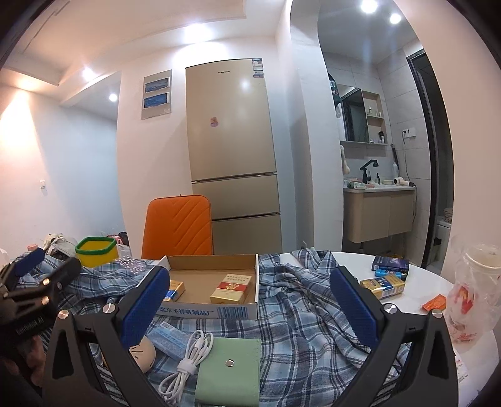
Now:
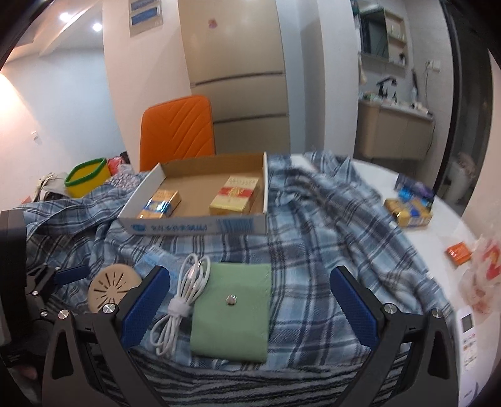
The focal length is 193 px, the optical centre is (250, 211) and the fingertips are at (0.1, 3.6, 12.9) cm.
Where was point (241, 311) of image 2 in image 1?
[237, 371]
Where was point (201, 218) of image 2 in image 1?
[204, 305]
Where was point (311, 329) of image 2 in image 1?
[295, 384]
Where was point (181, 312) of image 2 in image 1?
[189, 370]
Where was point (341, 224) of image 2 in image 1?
[320, 307]
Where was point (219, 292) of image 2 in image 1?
[220, 357]
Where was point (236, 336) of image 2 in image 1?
[234, 388]
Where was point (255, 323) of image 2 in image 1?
[249, 379]
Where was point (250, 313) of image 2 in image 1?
[244, 372]
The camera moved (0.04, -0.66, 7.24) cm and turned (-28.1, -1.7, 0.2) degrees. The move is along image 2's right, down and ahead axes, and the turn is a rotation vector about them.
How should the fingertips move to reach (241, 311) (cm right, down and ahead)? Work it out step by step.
Same point in image 1: (237, 371)
Lens distortion: too large to triangulate
Depth ≈ 15.6 cm
Right of the camera ≈ -0.8 cm
Down from the camera ≈ 9.0 cm
From the fingertips = (right, down, depth) − fingertips = (-0.8, 9.0, 15.6) − (0.1, 3.6, 12.9) = (-0.9, 5.4, 2.7) cm
If I closed now, would that point be between the fingertips? no
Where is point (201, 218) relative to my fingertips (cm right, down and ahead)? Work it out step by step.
Same point in image 1: (204, 305)
Lens distortion: too large to triangulate
Depth ≈ 24.5 cm
Right of the camera = (x − centre x) × depth ÷ focal length = (201 − 250) × 24.5 ÷ 193 = -6.2 cm
Down from the camera = (y − centre y) × depth ÷ focal length = (218 − 211) × 24.5 ÷ 193 = 0.9 cm
From the fingertips = (right, down, depth) − fingertips = (-6.2, 0.9, 24.5) − (0.1, 3.6, 12.9) = (-6.3, -2.7, 11.6) cm
If I closed now, would that point be between the fingertips? no
